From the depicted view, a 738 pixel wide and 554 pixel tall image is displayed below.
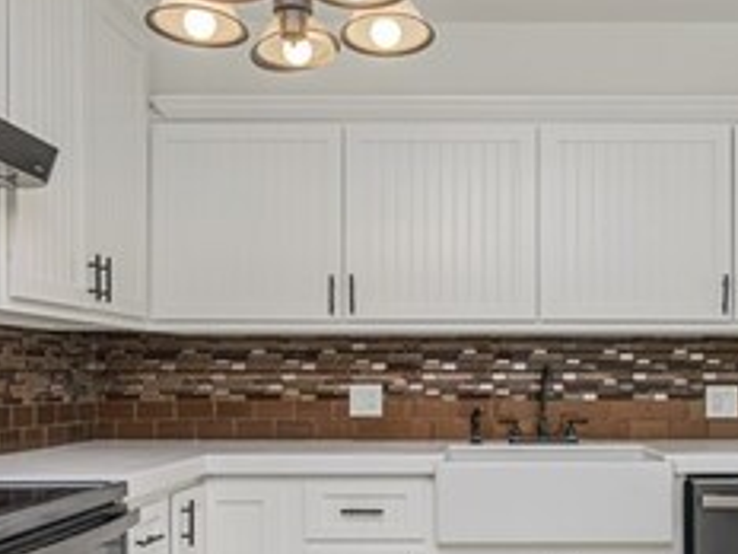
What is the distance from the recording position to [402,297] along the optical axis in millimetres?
3526

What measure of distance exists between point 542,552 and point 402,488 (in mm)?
504

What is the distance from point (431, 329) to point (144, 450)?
111cm

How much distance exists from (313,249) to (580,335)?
1.09 m

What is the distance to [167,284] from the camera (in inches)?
143

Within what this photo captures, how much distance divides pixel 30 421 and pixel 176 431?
636 mm

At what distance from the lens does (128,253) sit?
344 centimetres

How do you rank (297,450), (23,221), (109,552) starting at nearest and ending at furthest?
(109,552), (23,221), (297,450)

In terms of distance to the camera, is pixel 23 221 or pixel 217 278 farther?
pixel 217 278

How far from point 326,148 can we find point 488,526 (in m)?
1.53

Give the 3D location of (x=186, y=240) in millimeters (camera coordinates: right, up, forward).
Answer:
(-659, 119, 3655)

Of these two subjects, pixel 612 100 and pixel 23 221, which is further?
pixel 612 100

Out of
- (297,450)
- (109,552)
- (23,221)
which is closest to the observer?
(109,552)

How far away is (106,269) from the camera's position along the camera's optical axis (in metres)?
3.20

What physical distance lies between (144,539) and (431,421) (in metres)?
1.43

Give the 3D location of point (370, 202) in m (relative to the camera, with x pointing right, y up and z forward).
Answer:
(0.02, 0.26, 3.59)

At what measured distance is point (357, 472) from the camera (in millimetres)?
3069

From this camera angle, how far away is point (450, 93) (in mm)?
3707

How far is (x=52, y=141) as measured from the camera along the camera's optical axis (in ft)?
9.40

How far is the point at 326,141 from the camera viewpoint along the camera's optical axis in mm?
3629

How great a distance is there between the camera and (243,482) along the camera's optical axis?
311 cm

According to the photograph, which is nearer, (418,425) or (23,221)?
(23,221)

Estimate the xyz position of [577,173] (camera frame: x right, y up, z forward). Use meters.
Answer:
(0.78, 0.38, 3.51)
